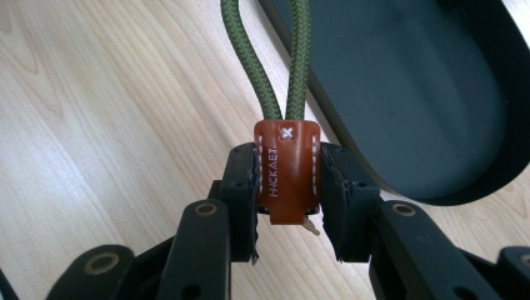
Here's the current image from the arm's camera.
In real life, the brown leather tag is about three centimetres long.
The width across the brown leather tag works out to two centimetres.
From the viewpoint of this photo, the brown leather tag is eight centimetres away.
